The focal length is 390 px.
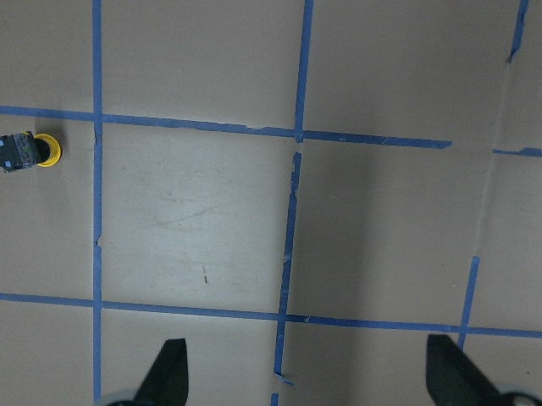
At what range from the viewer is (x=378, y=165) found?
476 mm

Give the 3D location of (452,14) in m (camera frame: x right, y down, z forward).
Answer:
(0.202, -0.214, 0.444)

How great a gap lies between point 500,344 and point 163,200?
481 millimetres

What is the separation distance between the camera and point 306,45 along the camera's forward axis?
45.0 centimetres

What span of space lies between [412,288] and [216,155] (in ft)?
0.988

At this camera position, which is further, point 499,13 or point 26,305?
point 26,305

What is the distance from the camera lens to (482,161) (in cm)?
47.6

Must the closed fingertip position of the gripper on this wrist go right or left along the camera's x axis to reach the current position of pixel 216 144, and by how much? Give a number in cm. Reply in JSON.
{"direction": "left", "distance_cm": 8.2}

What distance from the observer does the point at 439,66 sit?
45.5 centimetres

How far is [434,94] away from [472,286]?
25.0 centimetres

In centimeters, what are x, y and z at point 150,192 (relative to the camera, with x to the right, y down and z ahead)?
(-15.3, -1.2, 48.1)

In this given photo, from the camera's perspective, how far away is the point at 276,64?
45.4 cm

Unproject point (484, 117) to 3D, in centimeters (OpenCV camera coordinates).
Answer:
(25.0, -10.1, 46.6)

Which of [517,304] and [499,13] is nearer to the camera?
[499,13]

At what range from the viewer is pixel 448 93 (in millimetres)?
460

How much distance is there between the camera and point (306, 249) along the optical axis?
0.496 metres

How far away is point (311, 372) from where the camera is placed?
0.529 metres

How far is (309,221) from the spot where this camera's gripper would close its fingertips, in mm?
332

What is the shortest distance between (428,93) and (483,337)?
328mm

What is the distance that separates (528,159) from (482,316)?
0.688 ft

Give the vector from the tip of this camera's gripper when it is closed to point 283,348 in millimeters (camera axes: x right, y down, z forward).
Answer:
(0, 137, 361)

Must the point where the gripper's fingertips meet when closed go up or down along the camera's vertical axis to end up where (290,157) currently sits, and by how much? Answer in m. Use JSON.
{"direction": "up", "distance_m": 0.113}

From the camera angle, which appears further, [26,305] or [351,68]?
[26,305]

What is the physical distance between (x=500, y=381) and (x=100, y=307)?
54.7cm

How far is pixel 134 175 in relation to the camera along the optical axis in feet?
1.567
